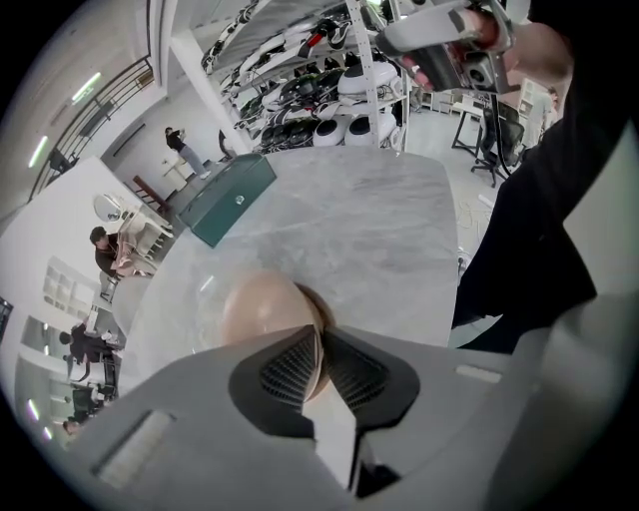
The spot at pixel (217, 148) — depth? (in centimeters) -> around 366.6 cm
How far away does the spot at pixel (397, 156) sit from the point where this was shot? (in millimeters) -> around 313 mm
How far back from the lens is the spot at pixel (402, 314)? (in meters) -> around 0.154 m
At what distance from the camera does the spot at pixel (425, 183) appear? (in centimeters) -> around 24.7 cm
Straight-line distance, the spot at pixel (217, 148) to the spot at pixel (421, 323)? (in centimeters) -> around 590.0 cm
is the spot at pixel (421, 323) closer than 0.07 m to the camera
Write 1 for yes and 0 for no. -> 0
